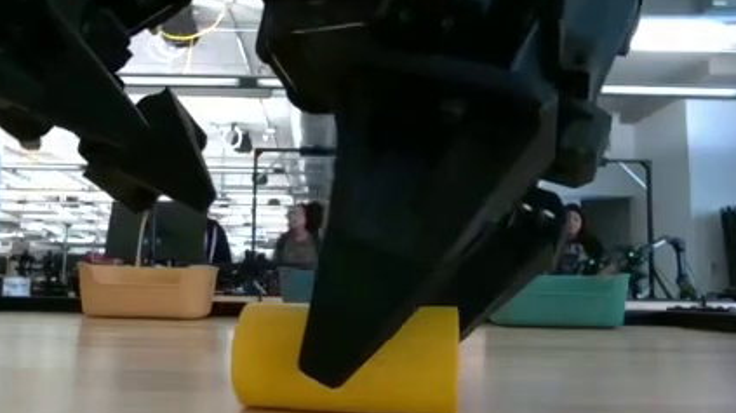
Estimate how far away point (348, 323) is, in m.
0.127
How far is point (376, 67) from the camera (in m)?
0.122
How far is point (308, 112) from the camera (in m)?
0.220
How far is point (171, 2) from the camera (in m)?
0.279
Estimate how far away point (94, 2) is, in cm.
26.1
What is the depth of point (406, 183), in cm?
12.7
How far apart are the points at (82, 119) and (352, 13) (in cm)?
9.7
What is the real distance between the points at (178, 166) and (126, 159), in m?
0.032
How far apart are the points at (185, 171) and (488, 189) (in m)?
0.164
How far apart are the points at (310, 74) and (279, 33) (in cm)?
2.4
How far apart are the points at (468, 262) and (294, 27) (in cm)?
9.4
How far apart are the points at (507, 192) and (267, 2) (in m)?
0.110
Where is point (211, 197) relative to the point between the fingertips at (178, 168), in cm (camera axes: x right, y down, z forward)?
0.8, 1.0, 2.3
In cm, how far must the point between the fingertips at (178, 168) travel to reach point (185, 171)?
3.1
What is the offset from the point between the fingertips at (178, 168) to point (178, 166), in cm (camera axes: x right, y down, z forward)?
-0.8, -0.5, 3.4
